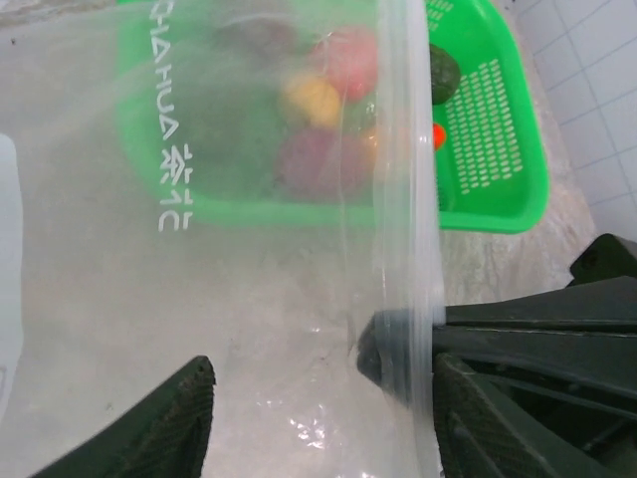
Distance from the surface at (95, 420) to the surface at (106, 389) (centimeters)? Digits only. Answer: 2.0
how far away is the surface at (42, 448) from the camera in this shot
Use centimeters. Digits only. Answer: 24.4
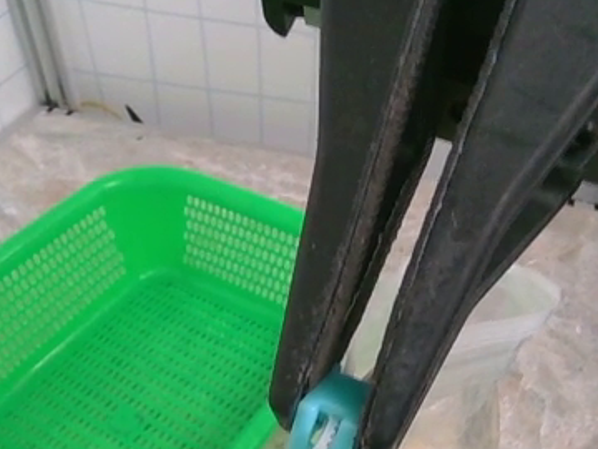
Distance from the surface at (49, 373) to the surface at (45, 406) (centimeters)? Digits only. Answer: 3.3
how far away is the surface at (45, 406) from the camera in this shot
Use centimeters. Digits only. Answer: 48.9
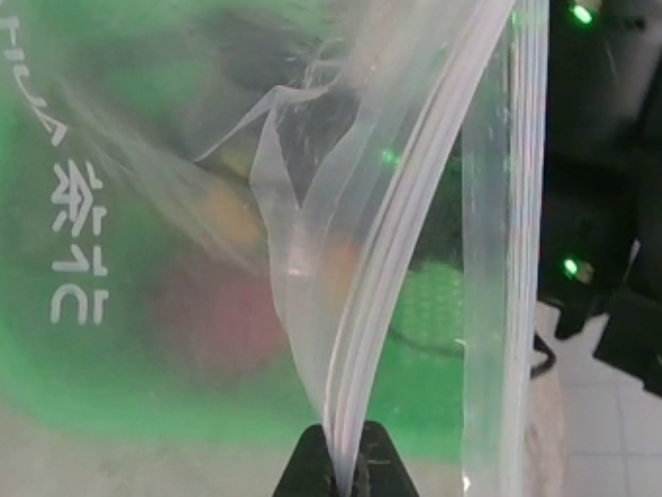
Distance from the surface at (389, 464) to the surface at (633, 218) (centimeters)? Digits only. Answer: 17.7
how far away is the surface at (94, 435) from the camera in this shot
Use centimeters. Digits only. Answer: 38.0
